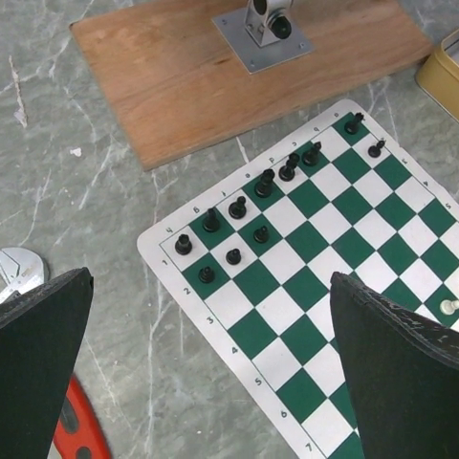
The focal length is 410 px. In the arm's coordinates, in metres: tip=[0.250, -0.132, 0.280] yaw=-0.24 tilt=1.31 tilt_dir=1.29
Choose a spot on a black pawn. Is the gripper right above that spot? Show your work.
Black pawn: at (184, 246)
Where the gripper would land: (180, 363)
Error right in the image: about -0.003 m
Error up in the image: about 0.109 m
Image right, in the arm's axes = (cos(yaw), sin(yaw)) = (cos(-0.24), sin(-0.24)) = (0.971, -0.238)
Image up, in the arm's axes = (-sin(yaw), cos(yaw)) = (0.238, 0.971)
Move = error right * image right + error up * image up = -0.003 * (0.971, -0.238) + 0.109 * (0.238, 0.971) = (0.023, 0.107) m
Target = tip + move = (0.250, -0.132) + (0.023, 0.107) = (0.273, -0.025) m
Distance to move = sqrt(0.023^2 + 0.107^2) = 0.109 m
Lined up (within 0.02 m)? 0.109 >= 0.02, so no
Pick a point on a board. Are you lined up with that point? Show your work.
Board: at (363, 220)
Where the gripper would land: (180, 363)
Error right in the image: about 0.199 m
Error up in the image: about 0.160 m
Image right, in the arm's axes = (cos(yaw), sin(yaw)) = (cos(-0.24), sin(-0.24)) = (0.971, -0.238)
Image up, in the arm's axes = (-sin(yaw), cos(yaw)) = (0.238, 0.971)
Move = error right * image right + error up * image up = 0.199 * (0.971, -0.238) + 0.160 * (0.238, 0.971) = (0.231, 0.108) m
Target = tip + move = (0.250, -0.132) + (0.231, 0.108) = (0.481, -0.024) m
Distance to move = sqrt(0.231^2 + 0.108^2) = 0.255 m
Lined up (within 0.02 m)? 0.255 >= 0.02, so no
